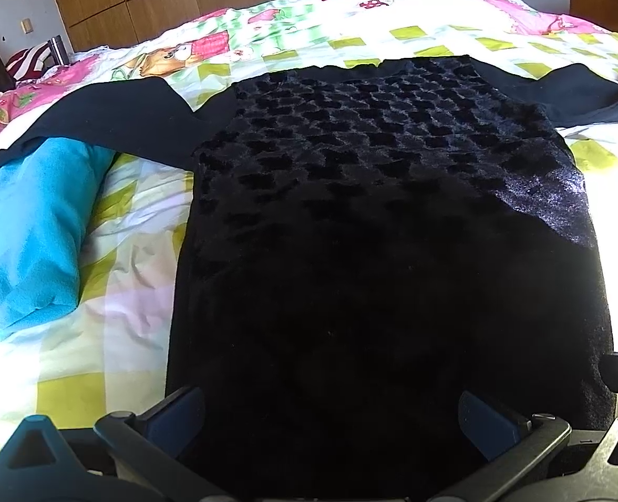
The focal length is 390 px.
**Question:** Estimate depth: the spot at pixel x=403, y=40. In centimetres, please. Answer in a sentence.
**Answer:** From the lens, the spot at pixel x=403, y=40 is about 57.6 centimetres away.

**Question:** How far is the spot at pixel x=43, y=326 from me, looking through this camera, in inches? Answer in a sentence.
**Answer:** Along the camera's viewing axis, the spot at pixel x=43, y=326 is 9.2 inches out.

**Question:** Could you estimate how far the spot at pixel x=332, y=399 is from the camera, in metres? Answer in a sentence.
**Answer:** In camera coordinates, the spot at pixel x=332, y=399 has a depth of 0.164 metres.

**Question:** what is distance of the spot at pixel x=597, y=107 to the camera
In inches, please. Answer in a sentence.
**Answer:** Looking through the camera, the spot at pixel x=597, y=107 is about 12.9 inches away.

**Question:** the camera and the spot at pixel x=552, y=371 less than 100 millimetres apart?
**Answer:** no

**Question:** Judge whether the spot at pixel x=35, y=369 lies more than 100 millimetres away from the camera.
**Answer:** yes

